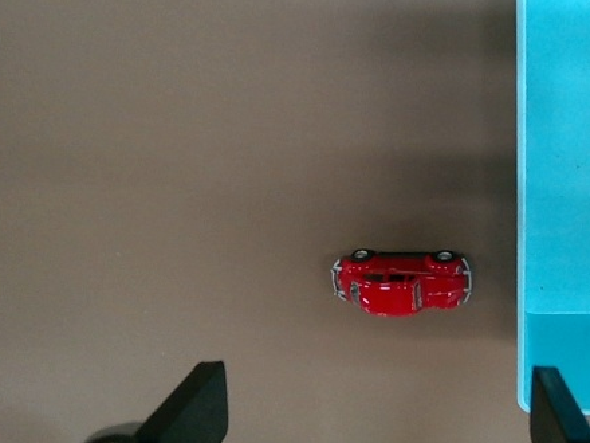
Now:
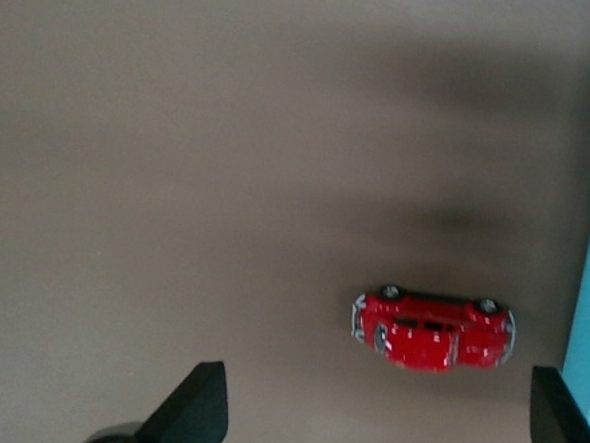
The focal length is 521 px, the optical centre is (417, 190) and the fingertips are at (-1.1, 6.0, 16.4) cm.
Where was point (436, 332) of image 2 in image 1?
[400, 282]
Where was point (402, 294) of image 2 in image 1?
[371, 255]
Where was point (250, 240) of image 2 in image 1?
[239, 225]
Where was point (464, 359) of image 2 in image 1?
[429, 302]
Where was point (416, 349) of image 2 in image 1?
[388, 299]
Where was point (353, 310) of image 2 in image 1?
[332, 274]
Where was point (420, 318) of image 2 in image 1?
[386, 273]
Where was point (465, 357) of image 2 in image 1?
[430, 301]
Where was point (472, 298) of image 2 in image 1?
[430, 251]
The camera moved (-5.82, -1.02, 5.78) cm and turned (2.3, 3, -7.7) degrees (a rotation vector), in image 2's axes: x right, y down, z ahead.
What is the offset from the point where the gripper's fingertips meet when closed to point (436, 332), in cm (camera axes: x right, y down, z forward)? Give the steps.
Match in image 1: (400, 282)
Lens distortion: small
Without the rotation = (400, 282) rotated by (-2.3, -3, 7.7) degrees = (359, 299)
Disparity in x = 359 - 436 = -77 px
Pixels from centre = 359 - 417 = -58 px
Depth = (focal length * move right - pixels from centre * move ahead) / disparity = (521 * (-5.82) - (-58) * 5.78) / (-77) = (-3032.22 - (-335.24)) / (-77) = -2696.98 / (-77) = 35.0 cm
Right of the camera = (x - centre x) * depth / focal length = (436 - 417) * 35.0 / 521 = 1.3 cm
Down from the camera = (y - centre y) * depth / focal length = (332 - 190) * 35.0 / 521 = 9.5 cm
From the fingertips = (right, down, depth) - fingertips = (1.3, 9.5, 35.0) - (-1.1, 6.0, 16.4) = (2.4, 3.5, 18.6) cm
Would the fingertips close on that exact spot? no
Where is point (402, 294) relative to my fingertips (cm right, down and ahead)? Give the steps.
Match in image 1: (371, 255)
Lens distortion: small
Without the rotation = (371, 255) rotated by (-2.3, -3, 7.7) degrees = (333, 268)
Disparity in x = 333 - 402 = -69 px
Pixels from centre = 333 - 417 = -84 px
Depth = (focal length * move right - pixels from centre * move ahead) / disparity = (521 * (-5.82) - (-84) * 5.78) / (-69) = (-3032.22 - (-485.52)) / (-69) = -2546.7 / (-69) = 36.9 cm
Right of the camera = (x - centre x) * depth / focal length = (402 - 417) * 36.9 / 521 = -1.1 cm
Down from the camera = (y - centre y) * depth / focal length = (294 - 190) * 36.9 / 521 = 7.4 cm
From the fingertips = (right, down, depth) - fingertips = (-1.1, 7.4, 36.9) - (-1.1, 6.0, 16.4) = (0.0, 1.4, 20.5) cm
Would the fingertips close on that exact spot? no
